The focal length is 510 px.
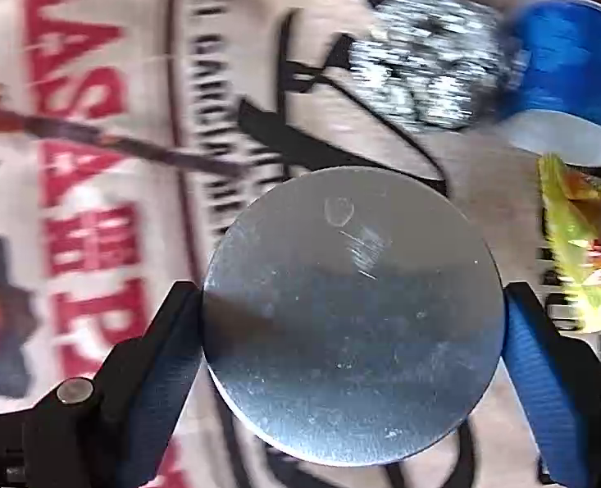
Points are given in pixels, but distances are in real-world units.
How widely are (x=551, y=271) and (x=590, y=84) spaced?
77mm

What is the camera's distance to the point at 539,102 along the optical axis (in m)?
0.15

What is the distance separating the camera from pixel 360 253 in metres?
0.10

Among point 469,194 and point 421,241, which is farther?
point 469,194

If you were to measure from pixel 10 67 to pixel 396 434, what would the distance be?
0.16 m

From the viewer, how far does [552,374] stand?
7.8 cm

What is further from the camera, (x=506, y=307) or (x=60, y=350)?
(x=60, y=350)

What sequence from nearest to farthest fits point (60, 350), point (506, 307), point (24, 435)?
point (24, 435)
point (506, 307)
point (60, 350)

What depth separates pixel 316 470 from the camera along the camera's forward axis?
0.521ft

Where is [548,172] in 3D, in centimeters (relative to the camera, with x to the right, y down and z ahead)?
(9.6, -2.6, 17.7)

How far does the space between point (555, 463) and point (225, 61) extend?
0.17m

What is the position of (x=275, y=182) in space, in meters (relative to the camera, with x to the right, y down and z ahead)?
(-0.009, -0.022, 0.180)

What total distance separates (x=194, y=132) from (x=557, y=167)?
139 mm

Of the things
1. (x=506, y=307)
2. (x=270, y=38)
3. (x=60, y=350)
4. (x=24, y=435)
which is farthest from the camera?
(x=270, y=38)

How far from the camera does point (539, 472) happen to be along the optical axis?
0.16m

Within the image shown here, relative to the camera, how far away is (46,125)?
16.3 cm

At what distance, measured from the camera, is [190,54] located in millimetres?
173

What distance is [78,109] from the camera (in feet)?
0.54

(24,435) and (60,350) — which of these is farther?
(60,350)

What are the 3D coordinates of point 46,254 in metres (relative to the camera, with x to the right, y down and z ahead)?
(-0.090, 0.007, 0.163)

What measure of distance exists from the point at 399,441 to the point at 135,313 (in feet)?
0.33

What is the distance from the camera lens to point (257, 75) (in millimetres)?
184

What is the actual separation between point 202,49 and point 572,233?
6.12 inches
